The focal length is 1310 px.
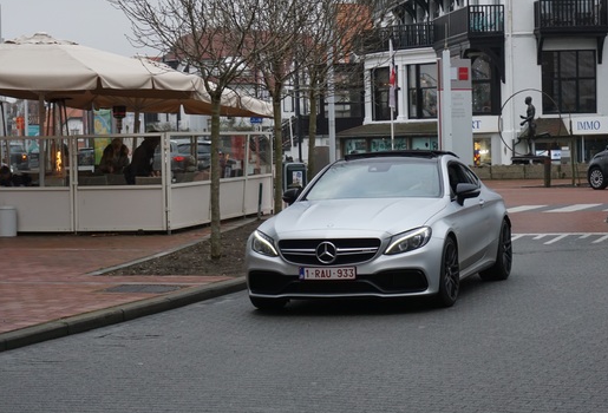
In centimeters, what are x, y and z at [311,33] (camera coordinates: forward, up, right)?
(2610, 346, 14)

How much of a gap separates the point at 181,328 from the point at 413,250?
2164mm

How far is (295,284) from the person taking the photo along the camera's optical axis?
11.7 metres

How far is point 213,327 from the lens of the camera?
11478 millimetres

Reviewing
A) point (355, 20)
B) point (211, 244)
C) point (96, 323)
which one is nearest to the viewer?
point (96, 323)

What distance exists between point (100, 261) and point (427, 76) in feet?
148

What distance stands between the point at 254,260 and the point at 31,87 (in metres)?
8.87

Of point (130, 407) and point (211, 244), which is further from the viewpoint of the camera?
point (211, 244)

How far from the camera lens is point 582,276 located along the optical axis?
14.7 metres

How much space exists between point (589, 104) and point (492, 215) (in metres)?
41.6

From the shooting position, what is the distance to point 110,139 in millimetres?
21984

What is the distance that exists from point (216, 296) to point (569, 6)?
42160mm

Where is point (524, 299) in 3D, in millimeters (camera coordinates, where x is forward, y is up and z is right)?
(12701, -902, 2150)

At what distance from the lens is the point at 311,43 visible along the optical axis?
26.6 meters

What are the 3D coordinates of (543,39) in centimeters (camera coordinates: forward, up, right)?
(5382, 689, 988)

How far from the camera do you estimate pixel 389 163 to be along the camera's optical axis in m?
13.5

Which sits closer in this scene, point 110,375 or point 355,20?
point 110,375

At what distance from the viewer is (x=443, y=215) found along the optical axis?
39.9 ft

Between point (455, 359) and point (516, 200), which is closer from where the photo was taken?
point (455, 359)

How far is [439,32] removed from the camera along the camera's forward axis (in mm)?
60115

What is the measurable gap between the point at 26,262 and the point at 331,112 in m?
21.4

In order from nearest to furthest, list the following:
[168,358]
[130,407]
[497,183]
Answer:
[130,407]
[168,358]
[497,183]

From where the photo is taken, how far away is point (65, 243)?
2019 centimetres
